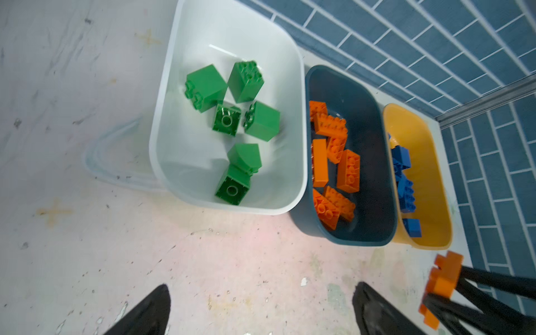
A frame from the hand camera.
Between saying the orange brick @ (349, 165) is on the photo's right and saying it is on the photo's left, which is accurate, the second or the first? the first
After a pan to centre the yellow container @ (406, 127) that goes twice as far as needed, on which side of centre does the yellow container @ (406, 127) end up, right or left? left
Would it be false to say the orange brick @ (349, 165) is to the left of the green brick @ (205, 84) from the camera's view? yes
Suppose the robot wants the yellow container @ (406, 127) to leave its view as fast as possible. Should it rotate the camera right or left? left
